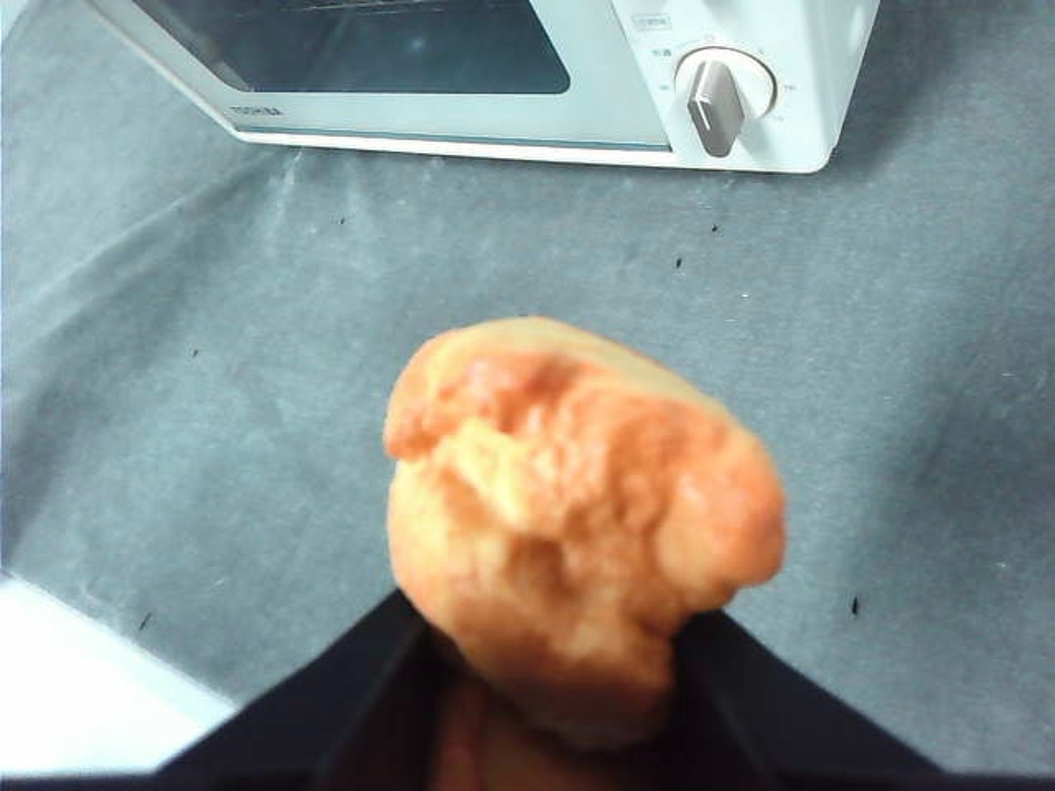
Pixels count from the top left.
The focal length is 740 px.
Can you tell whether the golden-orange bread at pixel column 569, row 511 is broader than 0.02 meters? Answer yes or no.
yes

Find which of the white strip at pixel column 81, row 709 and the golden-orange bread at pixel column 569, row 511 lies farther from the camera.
Probably the white strip.

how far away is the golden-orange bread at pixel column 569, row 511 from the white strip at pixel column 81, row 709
About 0.420 meters apart.

